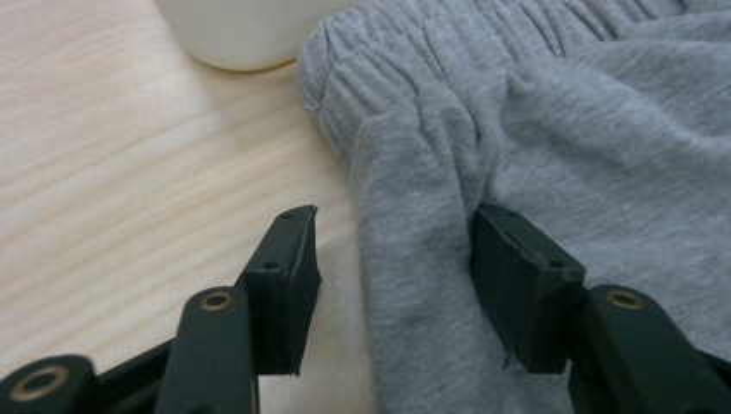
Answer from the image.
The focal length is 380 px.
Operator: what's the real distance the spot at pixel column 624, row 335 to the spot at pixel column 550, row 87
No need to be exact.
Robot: 5 centimetres
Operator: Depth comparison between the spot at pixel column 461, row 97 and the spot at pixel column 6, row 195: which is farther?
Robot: the spot at pixel column 6, row 195
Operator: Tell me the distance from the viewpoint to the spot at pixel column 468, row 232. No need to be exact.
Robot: 9 centimetres
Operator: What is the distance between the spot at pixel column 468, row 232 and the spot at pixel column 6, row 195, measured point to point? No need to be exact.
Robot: 16 centimetres
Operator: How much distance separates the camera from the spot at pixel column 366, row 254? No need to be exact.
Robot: 8 centimetres
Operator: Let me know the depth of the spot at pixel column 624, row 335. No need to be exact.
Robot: 6 centimetres
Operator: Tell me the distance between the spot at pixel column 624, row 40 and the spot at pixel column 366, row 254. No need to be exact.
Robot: 8 centimetres
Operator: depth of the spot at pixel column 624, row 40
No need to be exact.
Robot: 9 centimetres
